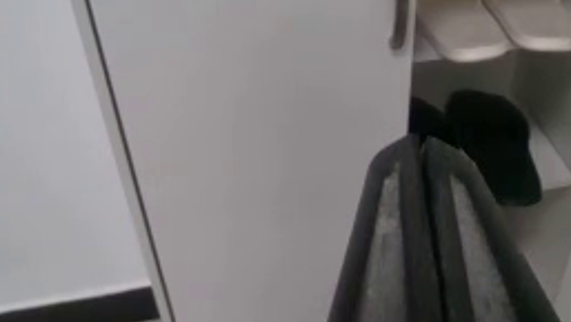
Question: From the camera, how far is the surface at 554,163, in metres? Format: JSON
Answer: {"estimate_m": 0.875}

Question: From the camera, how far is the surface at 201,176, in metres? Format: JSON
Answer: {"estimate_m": 0.626}

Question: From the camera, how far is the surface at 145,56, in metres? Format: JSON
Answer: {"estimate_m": 0.542}

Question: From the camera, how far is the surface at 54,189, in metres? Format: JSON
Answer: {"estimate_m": 0.968}

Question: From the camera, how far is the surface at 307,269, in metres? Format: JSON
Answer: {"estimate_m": 0.742}

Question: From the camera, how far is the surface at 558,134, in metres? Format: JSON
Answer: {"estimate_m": 0.869}

